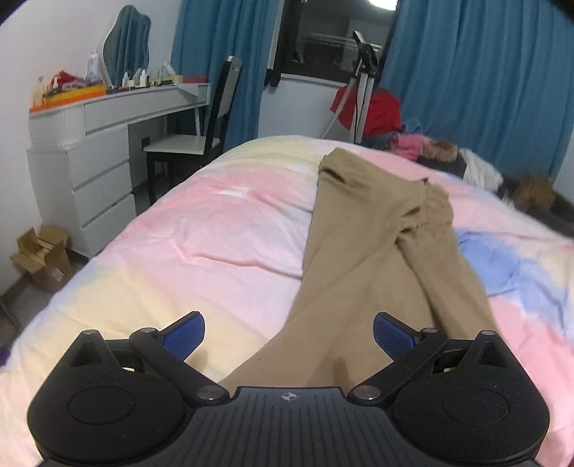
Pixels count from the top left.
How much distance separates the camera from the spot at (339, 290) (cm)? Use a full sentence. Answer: Looking through the camera, the spot at (339, 290) is about 26.5 cm away.
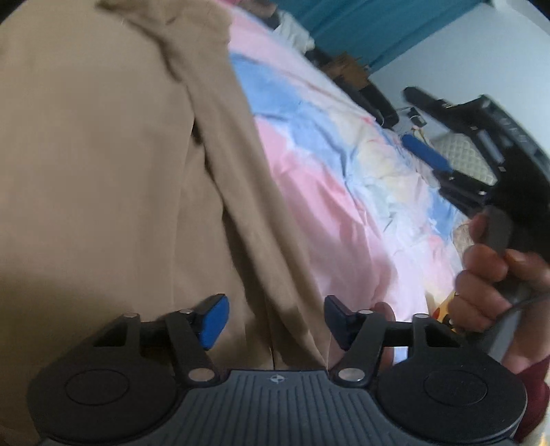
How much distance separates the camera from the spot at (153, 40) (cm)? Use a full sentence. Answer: Looking through the camera, the spot at (153, 40) is about 16.4 cm away.
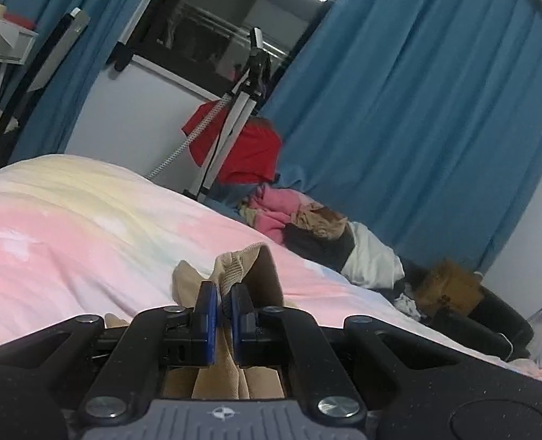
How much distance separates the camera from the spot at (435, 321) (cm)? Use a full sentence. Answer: Looking through the camera, the spot at (435, 321) is about 144.7 cm away.
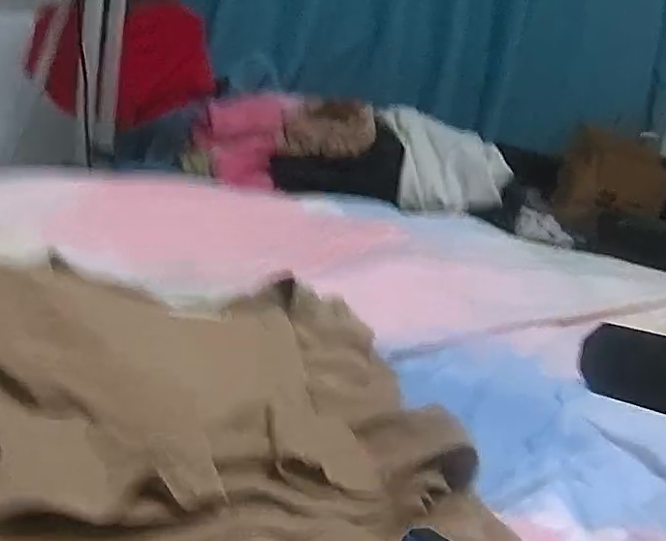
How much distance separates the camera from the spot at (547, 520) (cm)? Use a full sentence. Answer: Looking through the camera, the spot at (547, 520) is about 41.5 cm away.
